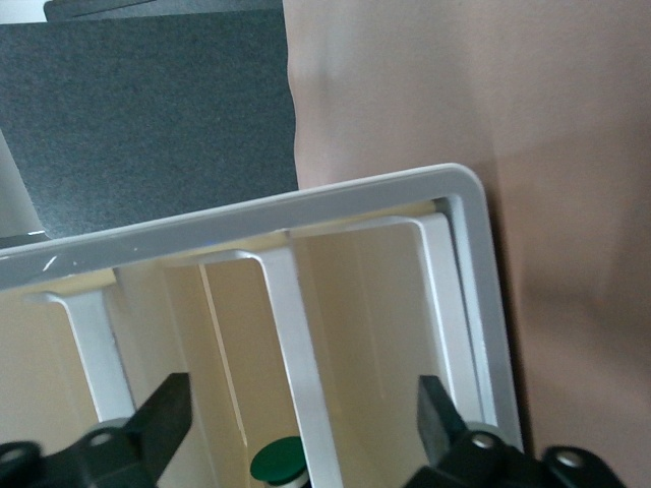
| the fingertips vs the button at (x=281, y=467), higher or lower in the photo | higher |
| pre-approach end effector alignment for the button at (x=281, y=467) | 0.02 metres to the left, then 0.08 metres down |
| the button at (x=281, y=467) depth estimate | 0.24 metres |
